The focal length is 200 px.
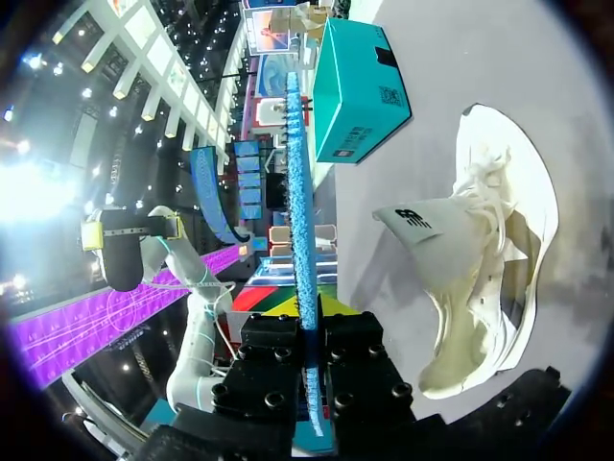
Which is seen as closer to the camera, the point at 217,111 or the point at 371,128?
the point at 371,128

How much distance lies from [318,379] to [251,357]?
4.4 cm

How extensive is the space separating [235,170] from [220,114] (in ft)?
8.486

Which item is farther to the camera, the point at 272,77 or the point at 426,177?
the point at 272,77

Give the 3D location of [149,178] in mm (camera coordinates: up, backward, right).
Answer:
(1333, -4782, -5056)

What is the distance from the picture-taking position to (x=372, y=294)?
1.799ft

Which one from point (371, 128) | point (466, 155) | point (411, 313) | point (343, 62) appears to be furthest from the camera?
point (371, 128)

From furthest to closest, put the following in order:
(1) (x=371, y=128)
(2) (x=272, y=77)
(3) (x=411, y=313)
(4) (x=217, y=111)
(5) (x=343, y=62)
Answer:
1. (4) (x=217, y=111)
2. (2) (x=272, y=77)
3. (1) (x=371, y=128)
4. (3) (x=411, y=313)
5. (5) (x=343, y=62)

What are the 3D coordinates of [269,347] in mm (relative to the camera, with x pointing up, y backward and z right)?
(-48, -65, -16)

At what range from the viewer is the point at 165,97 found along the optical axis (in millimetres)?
4533

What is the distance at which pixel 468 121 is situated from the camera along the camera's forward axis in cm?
13.9

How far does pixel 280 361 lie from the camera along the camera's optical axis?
0.197 feet

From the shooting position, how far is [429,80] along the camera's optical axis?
9.32 inches

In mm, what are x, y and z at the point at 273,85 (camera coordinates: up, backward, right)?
(5118, -6426, -1407)

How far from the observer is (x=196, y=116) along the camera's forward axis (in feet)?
20.186

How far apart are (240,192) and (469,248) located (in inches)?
307.17

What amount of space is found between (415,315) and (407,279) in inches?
3.04

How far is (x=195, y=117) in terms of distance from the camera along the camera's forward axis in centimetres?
608.8

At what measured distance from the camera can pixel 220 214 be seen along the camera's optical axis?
7.234 m

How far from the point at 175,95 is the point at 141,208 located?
12.958 ft

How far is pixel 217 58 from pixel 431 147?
988.4cm

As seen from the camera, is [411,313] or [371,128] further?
[371,128]

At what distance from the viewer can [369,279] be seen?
57.4cm
